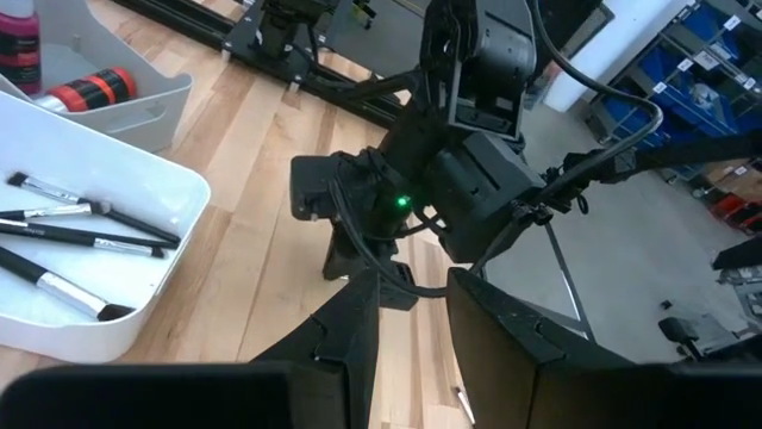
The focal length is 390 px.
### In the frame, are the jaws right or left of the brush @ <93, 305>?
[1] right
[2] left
1

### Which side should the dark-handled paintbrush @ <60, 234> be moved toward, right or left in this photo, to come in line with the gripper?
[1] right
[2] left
1

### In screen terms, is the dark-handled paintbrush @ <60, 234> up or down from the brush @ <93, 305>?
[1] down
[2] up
2

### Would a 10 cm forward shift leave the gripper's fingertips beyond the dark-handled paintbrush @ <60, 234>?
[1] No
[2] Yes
1

